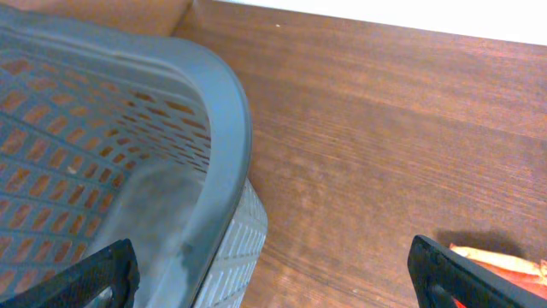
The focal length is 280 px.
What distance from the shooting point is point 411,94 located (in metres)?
0.42

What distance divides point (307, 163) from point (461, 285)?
1.134 feet

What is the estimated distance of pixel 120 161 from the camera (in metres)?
0.38

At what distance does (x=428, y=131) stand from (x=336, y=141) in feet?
0.42

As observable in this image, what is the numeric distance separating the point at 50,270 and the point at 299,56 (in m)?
0.47

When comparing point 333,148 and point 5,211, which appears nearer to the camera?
point 5,211

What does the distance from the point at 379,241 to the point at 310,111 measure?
0.21 meters

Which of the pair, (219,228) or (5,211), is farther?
(5,211)

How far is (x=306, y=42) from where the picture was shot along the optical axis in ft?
1.61

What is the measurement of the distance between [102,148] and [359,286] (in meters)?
0.37

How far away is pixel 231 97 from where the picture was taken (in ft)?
0.40

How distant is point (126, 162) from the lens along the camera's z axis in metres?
0.39

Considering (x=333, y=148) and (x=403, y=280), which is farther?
(x=333, y=148)

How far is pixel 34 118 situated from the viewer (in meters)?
0.27

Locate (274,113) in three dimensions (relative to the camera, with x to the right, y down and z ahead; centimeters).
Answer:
(0.0, -6.8, 45.4)

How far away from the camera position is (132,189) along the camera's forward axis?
1.336 ft

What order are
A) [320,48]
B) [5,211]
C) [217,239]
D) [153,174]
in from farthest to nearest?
[320,48], [153,174], [5,211], [217,239]

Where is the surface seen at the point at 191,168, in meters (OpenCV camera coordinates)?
(-0.122, 0.021, 0.402)

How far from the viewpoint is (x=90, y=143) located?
0.34m

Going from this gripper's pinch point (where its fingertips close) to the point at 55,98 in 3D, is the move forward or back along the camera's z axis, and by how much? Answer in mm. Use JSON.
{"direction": "forward", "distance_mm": 176}

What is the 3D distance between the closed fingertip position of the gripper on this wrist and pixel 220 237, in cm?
2.2

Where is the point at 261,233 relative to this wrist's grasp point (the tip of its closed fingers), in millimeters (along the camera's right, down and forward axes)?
(-15, 62, 244)

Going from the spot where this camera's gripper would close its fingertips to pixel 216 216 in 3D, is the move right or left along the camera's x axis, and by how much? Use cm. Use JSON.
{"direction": "left", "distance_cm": 2.2}

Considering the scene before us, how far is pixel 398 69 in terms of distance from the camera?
1.424ft

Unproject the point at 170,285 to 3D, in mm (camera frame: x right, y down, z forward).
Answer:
(-39, 49, 103)

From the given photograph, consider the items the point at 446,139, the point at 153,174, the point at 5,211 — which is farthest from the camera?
the point at 153,174

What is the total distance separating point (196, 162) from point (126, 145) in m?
0.10
